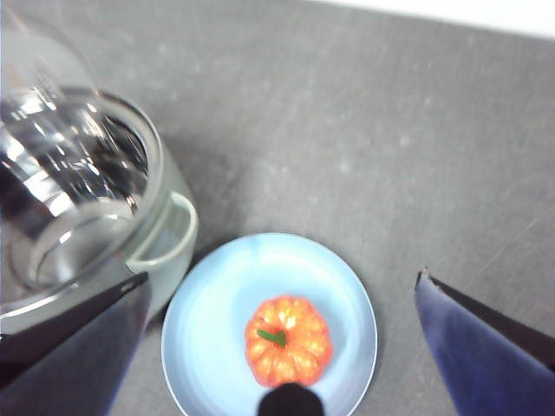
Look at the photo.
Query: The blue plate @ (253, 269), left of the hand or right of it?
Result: Left
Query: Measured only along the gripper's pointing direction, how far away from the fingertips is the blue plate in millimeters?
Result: 251 mm
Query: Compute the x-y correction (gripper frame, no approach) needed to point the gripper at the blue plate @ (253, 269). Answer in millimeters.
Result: Left 32 mm and down 142 mm
